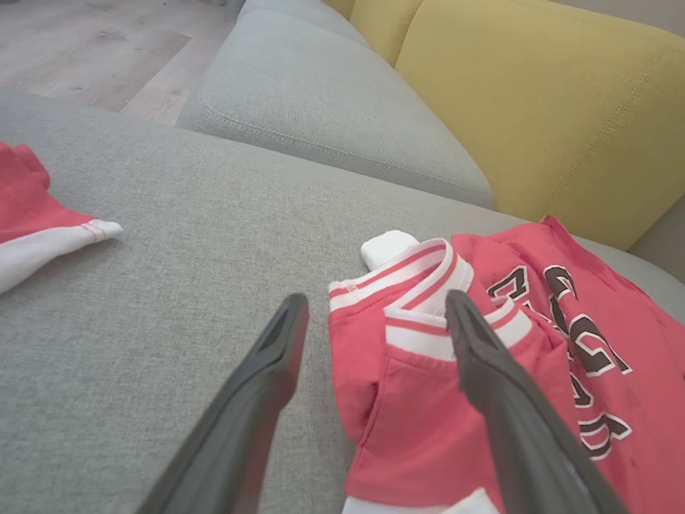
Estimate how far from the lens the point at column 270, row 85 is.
about 0.590 m
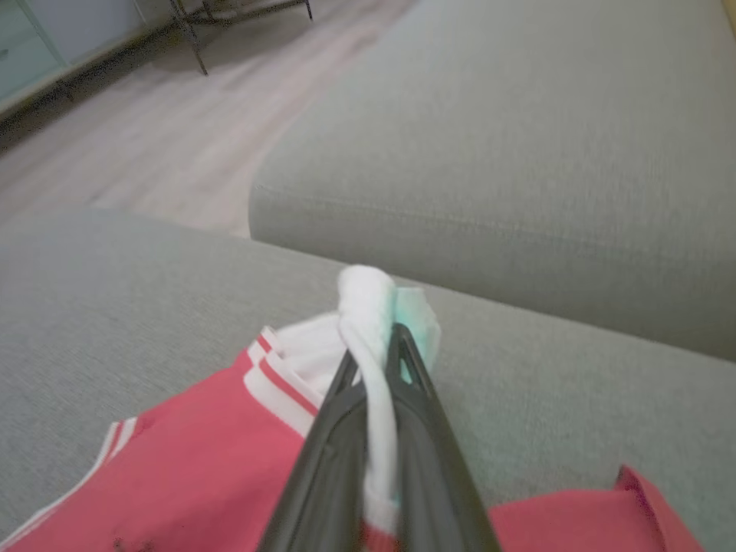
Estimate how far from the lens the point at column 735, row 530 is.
about 0.133 m
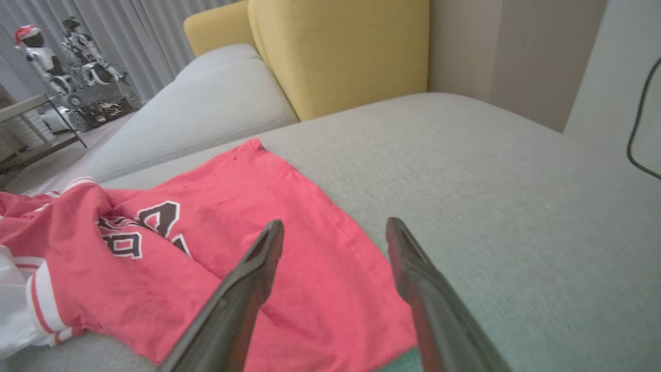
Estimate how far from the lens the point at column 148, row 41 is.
about 2.858 m
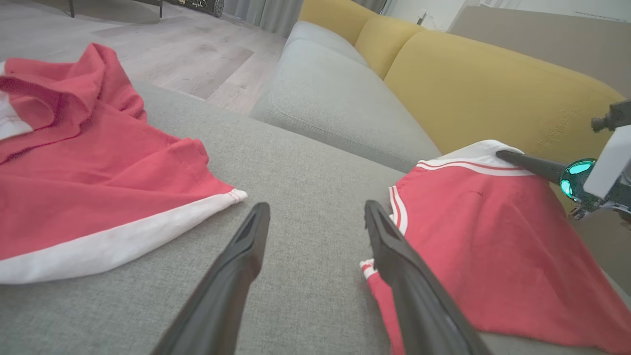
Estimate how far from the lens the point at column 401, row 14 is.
about 2.348 m
